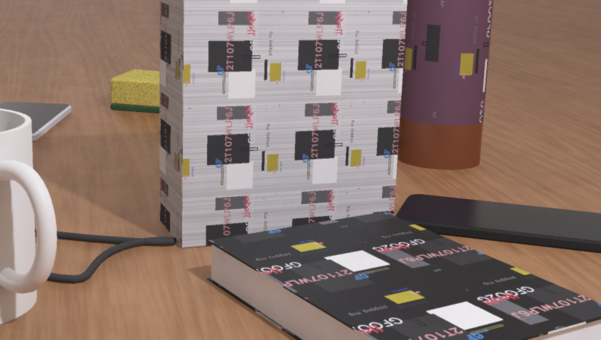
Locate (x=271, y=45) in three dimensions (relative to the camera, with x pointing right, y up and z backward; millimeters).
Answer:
(-18, 79, -633)

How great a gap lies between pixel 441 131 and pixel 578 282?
280 millimetres

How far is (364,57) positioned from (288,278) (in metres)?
0.19

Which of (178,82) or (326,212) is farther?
(326,212)

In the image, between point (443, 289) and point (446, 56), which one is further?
point (446, 56)

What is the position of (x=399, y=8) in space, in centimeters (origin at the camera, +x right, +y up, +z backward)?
(6.6, 10.8, -65.9)

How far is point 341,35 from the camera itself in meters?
0.65

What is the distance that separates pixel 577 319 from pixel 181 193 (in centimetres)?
26.8

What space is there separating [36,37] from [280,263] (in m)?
1.21

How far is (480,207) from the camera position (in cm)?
73.6

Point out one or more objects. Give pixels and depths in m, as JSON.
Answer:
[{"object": "mug", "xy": [22, 219], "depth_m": 0.521}]

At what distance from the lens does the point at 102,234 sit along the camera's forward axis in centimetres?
66.7

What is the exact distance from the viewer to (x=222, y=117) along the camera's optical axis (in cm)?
63.3

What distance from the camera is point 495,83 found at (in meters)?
1.36

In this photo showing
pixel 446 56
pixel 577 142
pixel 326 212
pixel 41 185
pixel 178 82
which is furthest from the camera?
pixel 577 142

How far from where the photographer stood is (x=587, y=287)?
60.3 cm

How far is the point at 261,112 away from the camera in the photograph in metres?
0.64

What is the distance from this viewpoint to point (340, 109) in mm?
661
